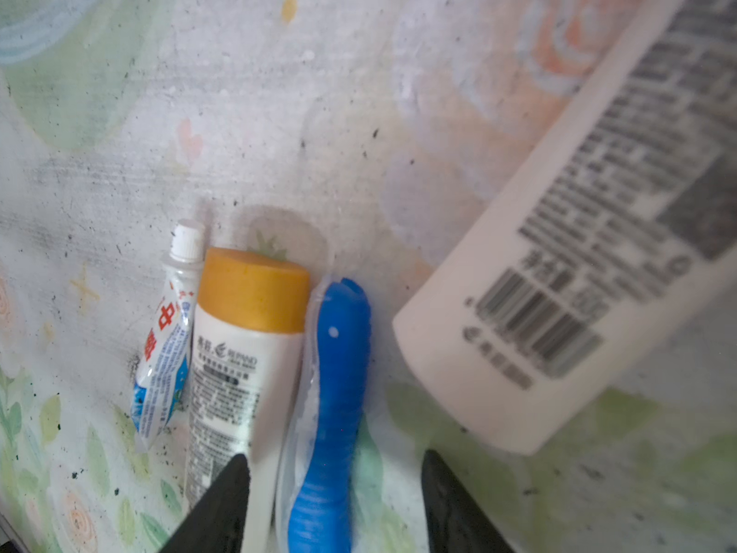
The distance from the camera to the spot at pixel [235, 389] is 9.7 cm.
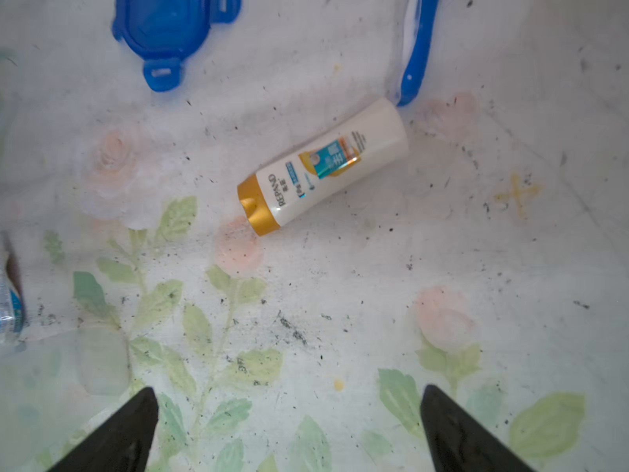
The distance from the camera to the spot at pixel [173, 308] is 22.5 cm.
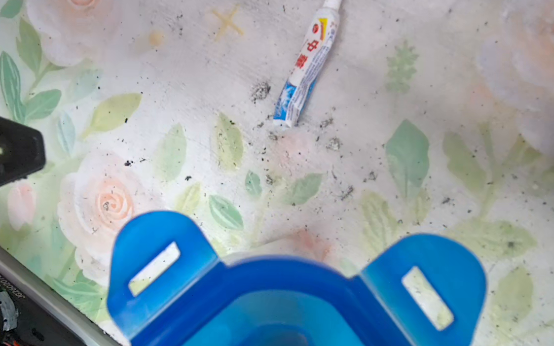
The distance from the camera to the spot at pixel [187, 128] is 28.1 cm.
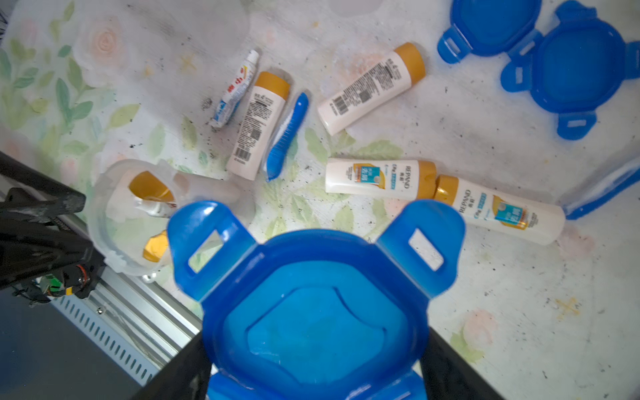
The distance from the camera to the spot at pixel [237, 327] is 7.8 cm.
